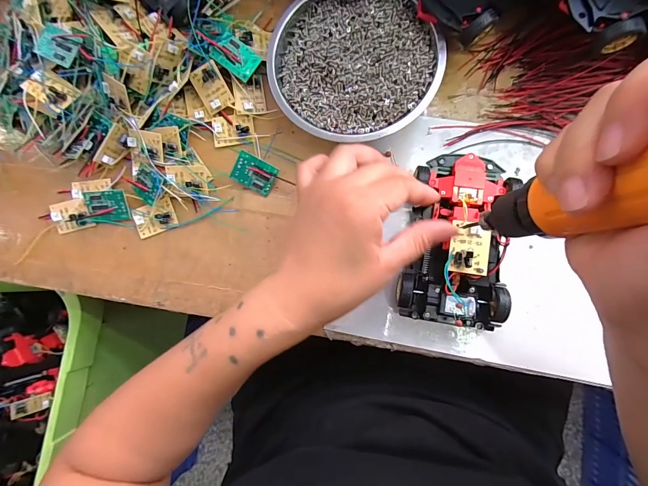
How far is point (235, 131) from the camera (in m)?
0.33
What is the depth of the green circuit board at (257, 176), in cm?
31.8
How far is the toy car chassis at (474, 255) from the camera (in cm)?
27.6
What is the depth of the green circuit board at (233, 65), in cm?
31.6
